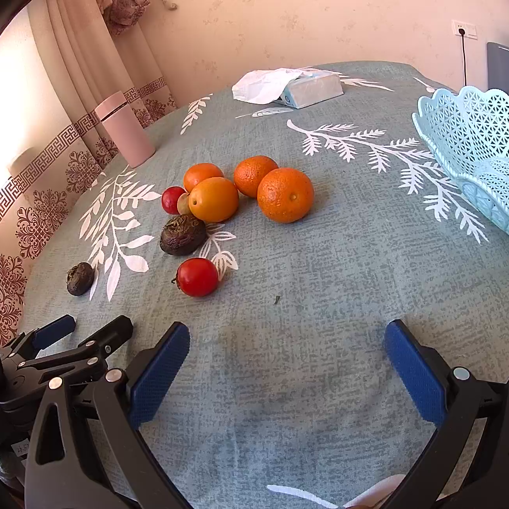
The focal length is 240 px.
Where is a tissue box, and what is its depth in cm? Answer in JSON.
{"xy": [307, 91], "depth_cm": 29.7}
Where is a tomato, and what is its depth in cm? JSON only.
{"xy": [196, 274], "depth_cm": 14.4}
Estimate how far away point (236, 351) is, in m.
0.12
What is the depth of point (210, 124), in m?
0.38
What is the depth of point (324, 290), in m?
0.13
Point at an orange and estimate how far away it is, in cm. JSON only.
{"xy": [286, 193], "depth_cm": 15.4}
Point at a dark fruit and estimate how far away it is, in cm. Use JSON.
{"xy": [183, 234], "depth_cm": 17.5}
